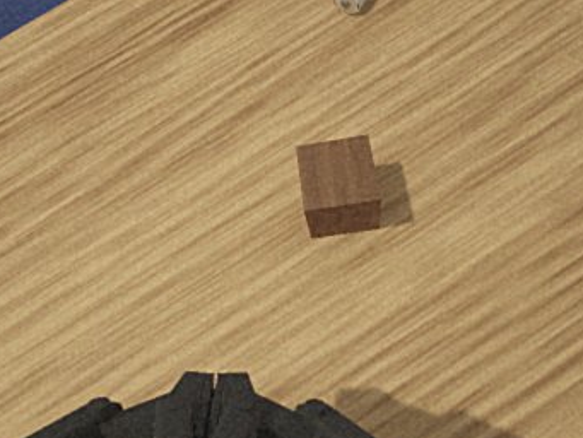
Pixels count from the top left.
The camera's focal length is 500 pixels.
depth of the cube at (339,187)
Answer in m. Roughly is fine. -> 0.19 m
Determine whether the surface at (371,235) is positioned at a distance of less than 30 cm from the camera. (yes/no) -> Yes
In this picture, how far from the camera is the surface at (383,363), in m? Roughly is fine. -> 0.19 m
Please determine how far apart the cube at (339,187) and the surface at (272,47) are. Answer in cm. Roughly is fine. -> 11 cm
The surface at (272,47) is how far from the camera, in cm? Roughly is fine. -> 25 cm
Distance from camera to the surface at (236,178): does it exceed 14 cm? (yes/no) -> Yes
